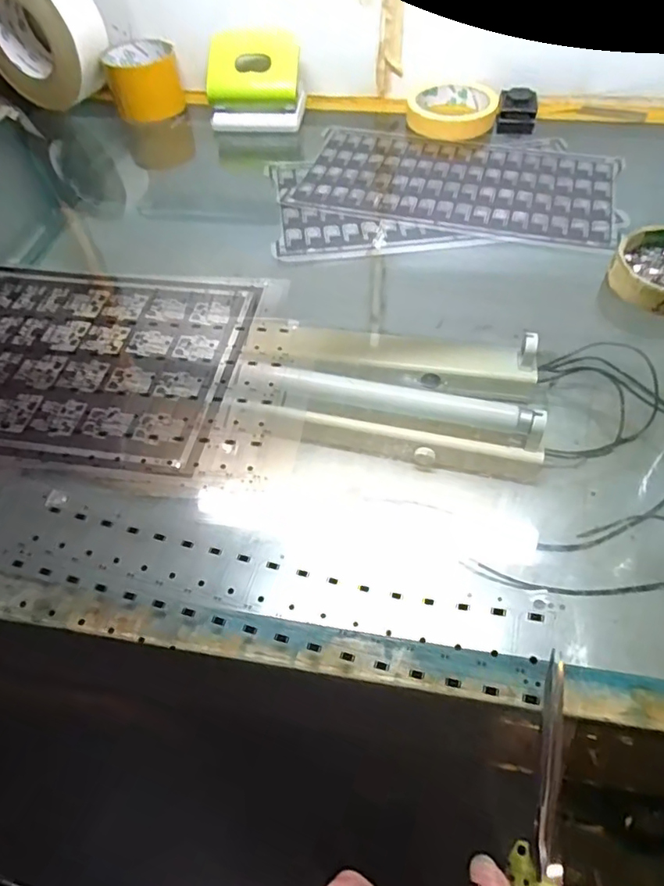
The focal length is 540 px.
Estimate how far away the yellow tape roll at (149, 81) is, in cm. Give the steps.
Opposite edges: (135, 40), (155, 123)
Physical size ≈ 9.8 cm
Size in the image = √((155 - 135)² + (123 - 40)²) = 85 px
Depth = focal length · physical size / size in the image = 540 · 9.8 / 85 = 62.3 cm
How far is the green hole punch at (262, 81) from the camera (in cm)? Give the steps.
Opposite edges: (255, 28), (255, 133)
Physical size ≈ 11.3 cm
Size in the image = 133 - 28 = 105 px
Depth = focal length · physical size / size in the image = 540 · 11.3 / 105 = 58.1 cm
